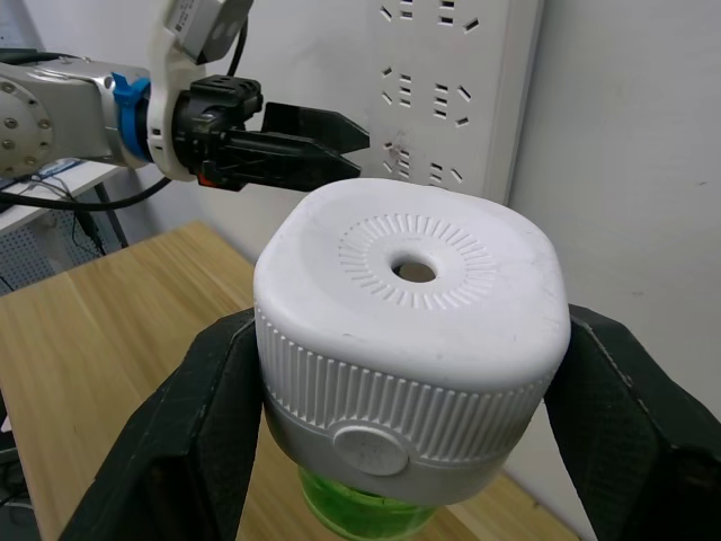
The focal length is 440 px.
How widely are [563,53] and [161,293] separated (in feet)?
1.73

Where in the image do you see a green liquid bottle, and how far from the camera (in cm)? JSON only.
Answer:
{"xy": [361, 507], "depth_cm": 9.2}

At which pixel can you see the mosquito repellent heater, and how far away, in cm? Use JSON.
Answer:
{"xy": [410, 304], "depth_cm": 7.3}

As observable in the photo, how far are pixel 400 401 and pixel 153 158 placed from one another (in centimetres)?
22.8

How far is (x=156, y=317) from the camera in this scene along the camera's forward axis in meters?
0.54

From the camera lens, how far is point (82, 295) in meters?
0.58

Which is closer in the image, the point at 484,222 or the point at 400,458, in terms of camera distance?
the point at 400,458

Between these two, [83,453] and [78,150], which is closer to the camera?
[78,150]

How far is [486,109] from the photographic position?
0.19 m

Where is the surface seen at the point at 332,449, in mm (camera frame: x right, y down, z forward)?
(-5, 31, 76)

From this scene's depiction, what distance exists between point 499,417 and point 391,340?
0.070 feet

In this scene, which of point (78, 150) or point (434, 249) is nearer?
point (434, 249)

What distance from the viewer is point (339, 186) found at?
0.339 ft

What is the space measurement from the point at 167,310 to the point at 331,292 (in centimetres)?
52.8

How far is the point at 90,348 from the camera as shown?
500mm

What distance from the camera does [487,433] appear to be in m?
0.07

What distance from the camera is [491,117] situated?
0.19 meters

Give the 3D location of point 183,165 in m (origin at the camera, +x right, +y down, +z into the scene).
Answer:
(-0.099, -0.058, 0.242)

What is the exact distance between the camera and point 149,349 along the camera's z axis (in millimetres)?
493
